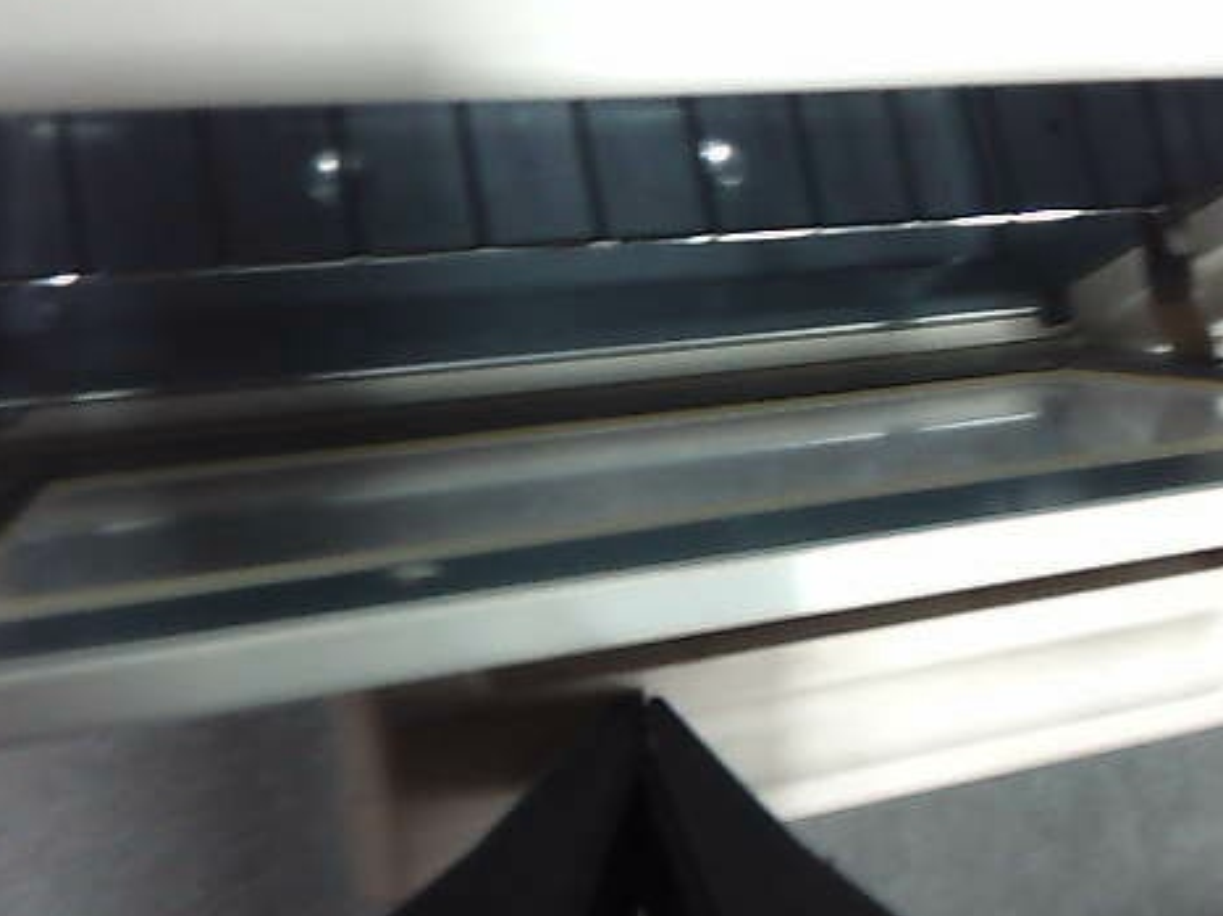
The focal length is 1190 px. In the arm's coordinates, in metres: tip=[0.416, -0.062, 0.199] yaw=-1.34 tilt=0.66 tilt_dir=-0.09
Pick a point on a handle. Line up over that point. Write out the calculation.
Handle: at (465, 765)
Where the gripper would land: (467, 809)
Error right in the image ≈ -0.013 m
Error up in the image ≈ 0.004 m
Image right, in the arm's axes = (cos(yaw), sin(yaw)) = (cos(-1.34), sin(-1.34)) = (0.229, -0.973)
Image up, in the arm's axes = (-sin(yaw), cos(yaw)) = (0.973, 0.229)
Move = error right × image right + error up × image up = -0.013 × (0.229, -0.973) + 0.004 × (0.973, 0.229) = (0.001, 0.014) m
New position = tip + move = (0.416, -0.062) + (0.001, 0.014) = (0.417, -0.048) m
Length of the move = √(0.001² + 0.014²) = 0.014 m
Lined up before the move (within 0.02 m)? 0.014 < 0.02, so yes
